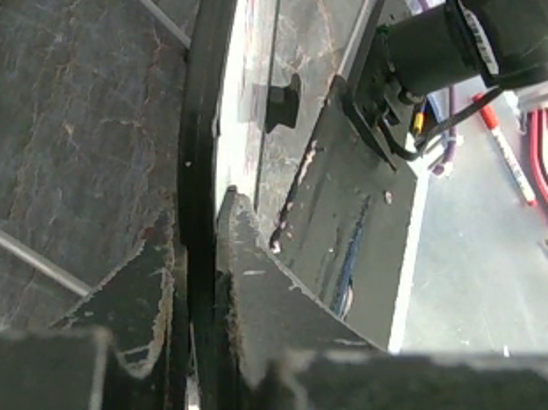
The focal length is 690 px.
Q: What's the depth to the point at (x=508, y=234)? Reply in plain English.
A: In this image, the depth of the point at (x=508, y=234) is roughly 0.714m.
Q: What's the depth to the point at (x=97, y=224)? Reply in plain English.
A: In this image, the depth of the point at (x=97, y=224) is roughly 0.279m.
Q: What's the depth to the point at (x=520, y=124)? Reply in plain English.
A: In this image, the depth of the point at (x=520, y=124) is roughly 0.891m.
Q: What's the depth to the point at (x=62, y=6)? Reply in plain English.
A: In this image, the depth of the point at (x=62, y=6) is roughly 0.290m.
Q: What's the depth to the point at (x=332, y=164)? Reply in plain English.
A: In this image, the depth of the point at (x=332, y=164) is roughly 0.454m.
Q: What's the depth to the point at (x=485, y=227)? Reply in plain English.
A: In this image, the depth of the point at (x=485, y=227) is roughly 0.668m.
